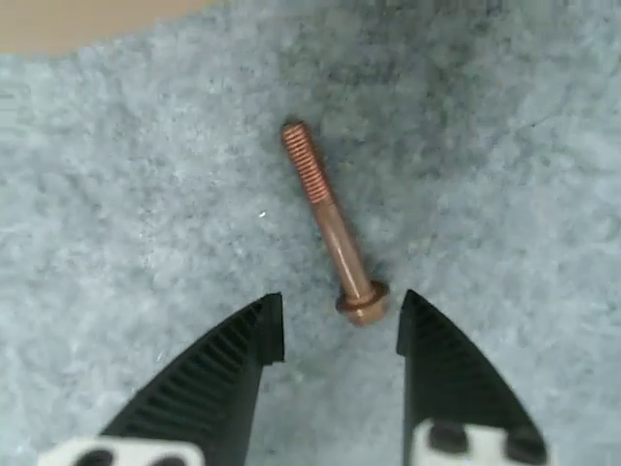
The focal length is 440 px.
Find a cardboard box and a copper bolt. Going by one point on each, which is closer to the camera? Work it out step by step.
Cardboard box: at (35, 26), depth ~ 13.7 cm
Copper bolt: at (361, 303), depth ~ 15.7 cm
Comparison: 13.7 < 15.7
Closer to the camera: cardboard box
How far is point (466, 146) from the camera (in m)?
0.155
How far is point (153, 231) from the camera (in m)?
0.159
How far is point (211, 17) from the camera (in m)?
0.139
